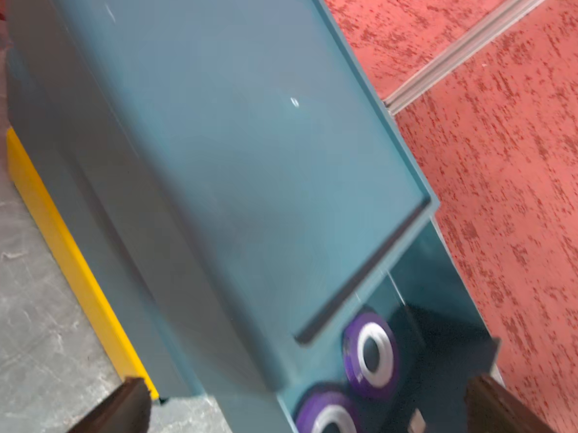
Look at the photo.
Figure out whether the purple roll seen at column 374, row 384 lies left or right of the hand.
right
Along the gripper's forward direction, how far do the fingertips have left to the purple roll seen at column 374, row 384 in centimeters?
approx. 9.2 cm
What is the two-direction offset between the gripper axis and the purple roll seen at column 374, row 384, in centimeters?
4.8 cm to the right, 12.3 cm down
